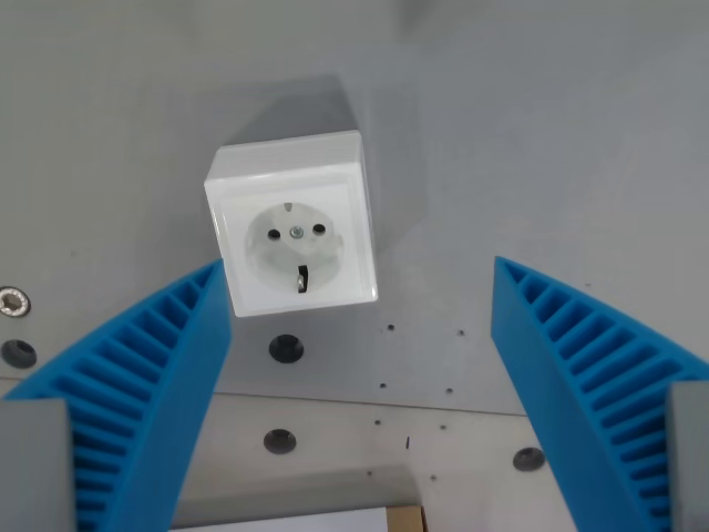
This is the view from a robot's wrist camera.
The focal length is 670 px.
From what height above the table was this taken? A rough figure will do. approx. 29 cm
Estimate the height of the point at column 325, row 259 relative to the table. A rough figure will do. approx. 4 cm
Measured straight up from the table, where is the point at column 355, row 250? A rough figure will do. approx. 5 cm
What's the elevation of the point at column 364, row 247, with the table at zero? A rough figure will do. approx. 5 cm
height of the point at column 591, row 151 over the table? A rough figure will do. approx. 0 cm
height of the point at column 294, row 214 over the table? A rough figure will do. approx. 4 cm
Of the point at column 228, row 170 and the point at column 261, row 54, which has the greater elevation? the point at column 228, row 170
